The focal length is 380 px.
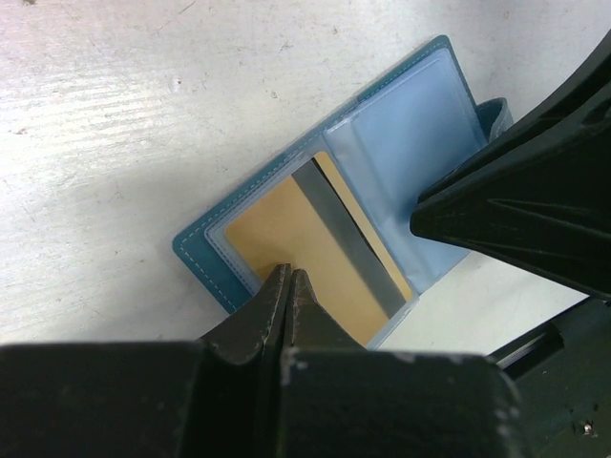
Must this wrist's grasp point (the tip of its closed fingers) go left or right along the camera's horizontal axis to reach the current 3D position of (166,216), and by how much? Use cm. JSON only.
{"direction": "left", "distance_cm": 4.7}

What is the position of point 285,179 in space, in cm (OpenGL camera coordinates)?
(-0.7, 2.2, -15.3)

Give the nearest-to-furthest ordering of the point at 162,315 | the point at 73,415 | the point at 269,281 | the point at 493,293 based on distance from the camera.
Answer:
the point at 73,415, the point at 269,281, the point at 162,315, the point at 493,293

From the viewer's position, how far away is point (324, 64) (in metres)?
0.16

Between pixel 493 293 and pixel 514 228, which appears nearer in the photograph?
pixel 514 228

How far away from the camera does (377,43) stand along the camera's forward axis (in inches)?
6.63

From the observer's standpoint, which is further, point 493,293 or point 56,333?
point 493,293

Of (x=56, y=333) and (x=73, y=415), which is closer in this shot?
(x=73, y=415)

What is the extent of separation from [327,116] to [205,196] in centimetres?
6.3

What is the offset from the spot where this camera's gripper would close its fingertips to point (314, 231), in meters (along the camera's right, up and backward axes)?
(0.010, 0.018, -0.010)

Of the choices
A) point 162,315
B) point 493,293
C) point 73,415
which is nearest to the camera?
point 73,415

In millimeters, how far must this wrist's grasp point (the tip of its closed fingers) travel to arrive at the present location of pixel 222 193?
43

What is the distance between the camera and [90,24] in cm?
12.3

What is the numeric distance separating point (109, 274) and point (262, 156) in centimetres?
7.4

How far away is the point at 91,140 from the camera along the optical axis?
128mm

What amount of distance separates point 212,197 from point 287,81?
57 millimetres

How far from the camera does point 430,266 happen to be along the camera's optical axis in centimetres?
19.2

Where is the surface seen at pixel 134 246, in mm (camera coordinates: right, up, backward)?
(-63, -5, -139)

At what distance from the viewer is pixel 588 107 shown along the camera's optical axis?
113mm

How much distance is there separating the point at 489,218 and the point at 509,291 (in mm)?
112

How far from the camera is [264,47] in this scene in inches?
5.83

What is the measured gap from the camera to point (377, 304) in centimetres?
17.7

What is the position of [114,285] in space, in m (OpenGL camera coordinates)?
(-0.070, -0.019, -0.138)

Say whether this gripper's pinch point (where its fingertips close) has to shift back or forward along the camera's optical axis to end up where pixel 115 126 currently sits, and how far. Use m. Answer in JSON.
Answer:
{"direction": "back", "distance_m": 0.019}

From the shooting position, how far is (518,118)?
212 mm

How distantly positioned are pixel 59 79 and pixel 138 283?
0.245ft
